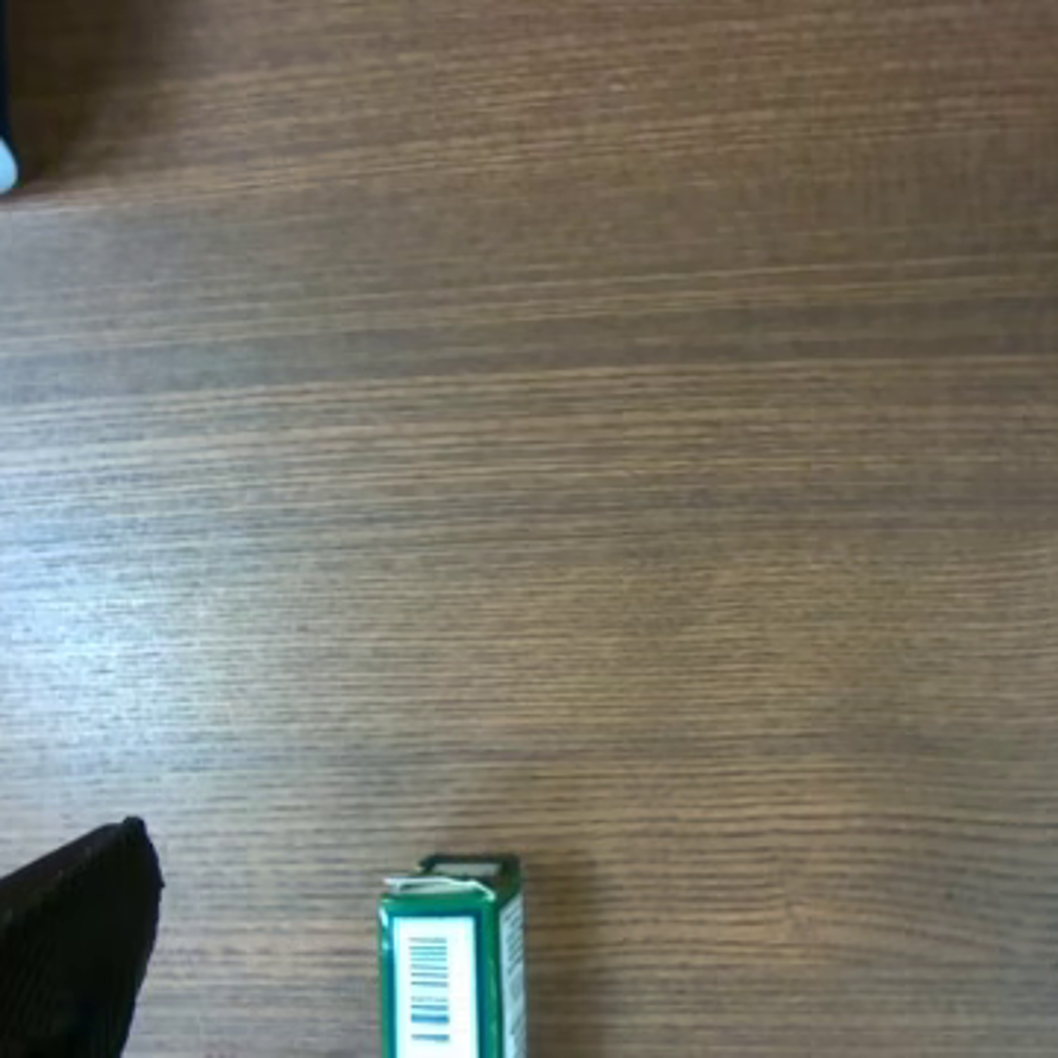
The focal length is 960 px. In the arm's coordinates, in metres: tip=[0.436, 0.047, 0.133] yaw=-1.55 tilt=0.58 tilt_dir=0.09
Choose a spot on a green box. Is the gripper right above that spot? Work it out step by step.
Green box: at (456, 900)
Spot straight below the gripper: (641, 753)
Error right in the picture ≈ -0.039 m
Error up in the picture ≈ -0.029 m
Picture right, in the arm's axes = (cos(yaw), sin(yaw)) = (cos(-1.55), sin(-1.55)) = (0.021, -1.000)
Picture up, in the arm's axes = (-sin(yaw), cos(yaw)) = (1.000, 0.021)
Move = error right · picture right + error up · picture up = -0.039 · (0.021, -1.000) + (-0.029) · (1.000, 0.021) = (-0.030, 0.038) m
New position = tip + move = (0.436, 0.047) + (-0.030, 0.038) = (0.406, 0.085) m
Length of the move = √((-0.030)² + 0.038²) = 0.048 m
Lined up (within 0.02 m)? 0.048 ≥ 0.02, so no
